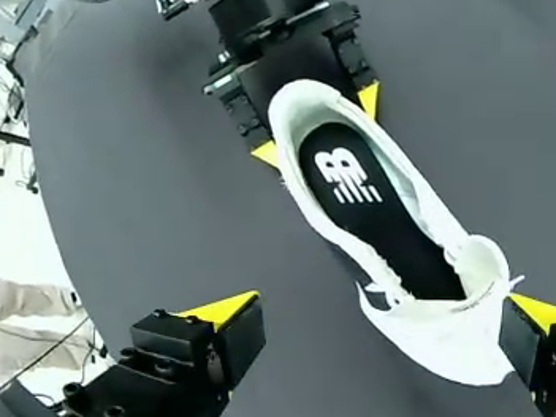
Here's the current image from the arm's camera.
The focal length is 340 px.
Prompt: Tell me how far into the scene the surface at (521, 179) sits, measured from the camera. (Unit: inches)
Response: 9.6 in.

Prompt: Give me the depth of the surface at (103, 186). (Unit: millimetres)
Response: 410 mm.

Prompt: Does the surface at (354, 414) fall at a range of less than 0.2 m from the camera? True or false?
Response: False.

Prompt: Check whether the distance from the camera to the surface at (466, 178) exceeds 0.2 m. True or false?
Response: True.

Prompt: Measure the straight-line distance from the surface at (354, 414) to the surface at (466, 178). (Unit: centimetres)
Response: 26.6 cm.

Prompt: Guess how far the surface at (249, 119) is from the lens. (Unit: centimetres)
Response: 25.7 cm.

